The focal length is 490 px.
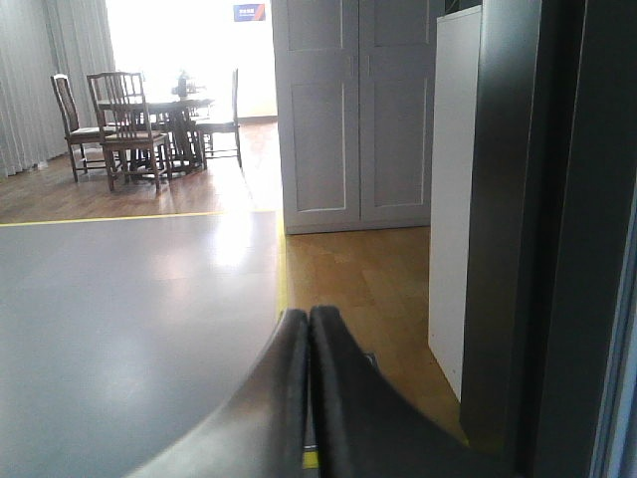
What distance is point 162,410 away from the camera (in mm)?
1526

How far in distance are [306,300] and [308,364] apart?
188.5 centimetres

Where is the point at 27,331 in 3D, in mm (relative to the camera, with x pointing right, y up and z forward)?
(-1134, -472, 2022)

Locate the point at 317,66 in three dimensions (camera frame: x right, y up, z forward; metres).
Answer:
(0.058, 0.712, 2.332)

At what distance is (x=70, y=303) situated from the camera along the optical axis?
2.216 m

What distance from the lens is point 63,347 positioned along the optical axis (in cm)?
189.8

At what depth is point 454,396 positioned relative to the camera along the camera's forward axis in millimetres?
1445

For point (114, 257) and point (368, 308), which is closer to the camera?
point (368, 308)

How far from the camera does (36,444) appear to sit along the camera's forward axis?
55.68 inches

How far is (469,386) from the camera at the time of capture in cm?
114.6

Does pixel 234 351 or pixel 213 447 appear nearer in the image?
pixel 213 447

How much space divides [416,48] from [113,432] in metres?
2.001

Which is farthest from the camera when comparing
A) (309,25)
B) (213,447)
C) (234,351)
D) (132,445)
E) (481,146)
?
(309,25)

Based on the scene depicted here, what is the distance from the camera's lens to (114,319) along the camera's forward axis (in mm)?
2066

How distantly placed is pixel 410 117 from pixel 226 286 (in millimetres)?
1220

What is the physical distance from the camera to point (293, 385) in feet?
0.267

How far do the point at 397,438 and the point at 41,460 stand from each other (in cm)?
161.1

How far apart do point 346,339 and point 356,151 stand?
2.433 m

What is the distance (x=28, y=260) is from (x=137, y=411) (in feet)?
5.324

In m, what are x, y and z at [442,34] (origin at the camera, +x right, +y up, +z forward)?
(0.385, 0.507, 1.376)

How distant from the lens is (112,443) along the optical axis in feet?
4.589

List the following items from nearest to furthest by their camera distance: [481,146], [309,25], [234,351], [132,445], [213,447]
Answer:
[213,447] → [481,146] → [132,445] → [234,351] → [309,25]

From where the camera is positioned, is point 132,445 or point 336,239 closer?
point 132,445
